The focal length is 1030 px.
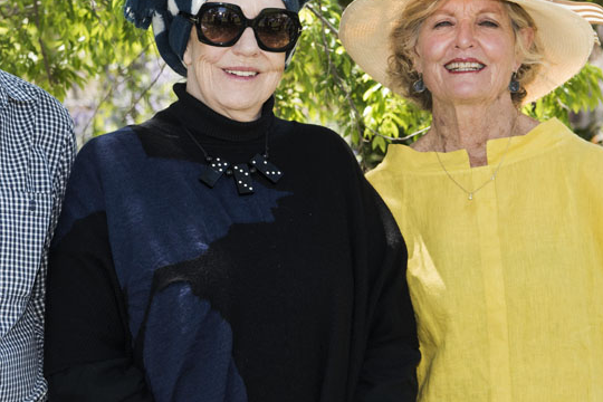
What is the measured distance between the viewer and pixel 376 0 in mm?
2654

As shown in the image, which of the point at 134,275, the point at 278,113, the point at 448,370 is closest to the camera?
the point at 134,275

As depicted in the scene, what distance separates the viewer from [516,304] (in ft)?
7.91

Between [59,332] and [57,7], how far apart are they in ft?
6.40

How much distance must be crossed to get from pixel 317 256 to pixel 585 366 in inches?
28.1

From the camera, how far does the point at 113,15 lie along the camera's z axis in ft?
11.3

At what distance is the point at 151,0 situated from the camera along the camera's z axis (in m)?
2.18

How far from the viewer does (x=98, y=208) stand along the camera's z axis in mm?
2078

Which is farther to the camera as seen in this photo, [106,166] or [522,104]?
[522,104]

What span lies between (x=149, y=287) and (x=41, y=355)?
0.41m

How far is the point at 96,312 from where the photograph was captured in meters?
2.03

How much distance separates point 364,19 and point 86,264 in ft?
3.63

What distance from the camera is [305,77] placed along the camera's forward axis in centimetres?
351

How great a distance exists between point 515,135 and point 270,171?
71 centimetres

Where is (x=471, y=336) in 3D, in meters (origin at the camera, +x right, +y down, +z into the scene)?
(0.39, 0.31, 2.41)

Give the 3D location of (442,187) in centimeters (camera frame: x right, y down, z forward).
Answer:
(34, -3, 251)

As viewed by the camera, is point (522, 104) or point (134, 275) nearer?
point (134, 275)

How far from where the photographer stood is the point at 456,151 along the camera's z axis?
8.34ft

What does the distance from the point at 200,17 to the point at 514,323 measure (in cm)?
100

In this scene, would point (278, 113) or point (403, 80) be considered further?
point (278, 113)

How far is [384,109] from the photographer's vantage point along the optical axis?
10.8ft

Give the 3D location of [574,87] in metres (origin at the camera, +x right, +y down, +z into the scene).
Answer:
(0.91, -0.38, 3.53)

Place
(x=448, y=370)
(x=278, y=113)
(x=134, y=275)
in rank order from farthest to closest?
1. (x=278, y=113)
2. (x=448, y=370)
3. (x=134, y=275)
